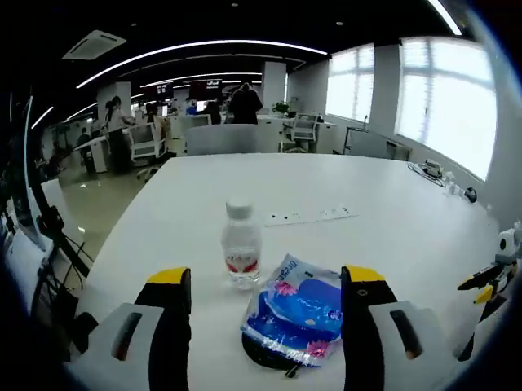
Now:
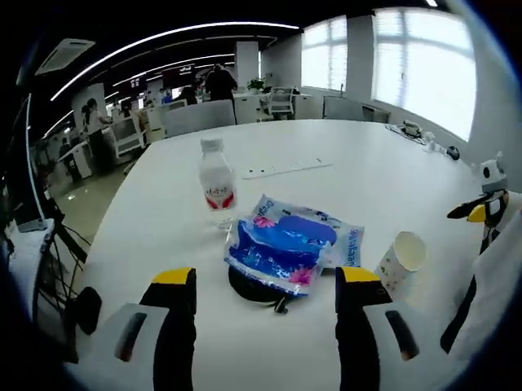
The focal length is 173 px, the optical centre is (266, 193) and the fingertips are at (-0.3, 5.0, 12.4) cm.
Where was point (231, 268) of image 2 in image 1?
[246, 335]
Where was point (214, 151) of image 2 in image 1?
[240, 220]
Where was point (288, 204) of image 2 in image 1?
[311, 265]
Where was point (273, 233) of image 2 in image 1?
[294, 304]
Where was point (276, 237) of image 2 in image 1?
[298, 310]
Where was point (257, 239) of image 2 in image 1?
[278, 312]
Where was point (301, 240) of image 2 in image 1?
[322, 313]
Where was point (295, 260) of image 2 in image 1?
[314, 335]
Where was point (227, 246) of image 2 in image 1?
[246, 316]
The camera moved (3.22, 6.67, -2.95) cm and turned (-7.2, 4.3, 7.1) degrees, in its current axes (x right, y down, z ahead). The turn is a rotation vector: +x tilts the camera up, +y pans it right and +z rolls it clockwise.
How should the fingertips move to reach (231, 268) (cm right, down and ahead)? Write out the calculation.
Same point in image 1: (246, 335)
Lens distortion: too large to triangulate
Depth by eye ≈ 24.0 cm
Right of the camera ≈ -5.3 cm
Down from the camera ≈ 11.3 cm
From the fingertips = (right, down, depth) - fingertips = (-5.3, 11.3, 24.0) - (-0.3, 5.0, 12.4) = (-5.0, 6.3, 11.6) cm
Would the fingertips close on that exact spot? no
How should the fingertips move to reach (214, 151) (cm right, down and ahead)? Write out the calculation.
Same point in image 1: (240, 220)
Lens distortion: small
With the camera's turn undone = (240, 220) rotated by (7.2, -4.3, -7.1) degrees = (229, 202)
Parallax in y = 202 - 151 = 51 px
Pixels from centre = 202 - 193 = 9 px
Depth = (focal length · move down - pixels from centre · move ahead) / parallax = (173 · 6.67 - 9 · (-2.95)) / 51 = (1153.91 - (-26.55)) / 51 = 1180.46 / 51 = 23.1 cm
Right of the camera ≈ -7.3 cm
Down from the camera ≈ -6.0 cm
From the fingertips = (right, down, depth) - fingertips = (-7.3, -6.0, 23.1) - (-0.3, 5.0, 12.4) = (-7.0, -11.0, 10.7) cm
Would the fingertips close on that exact spot? no
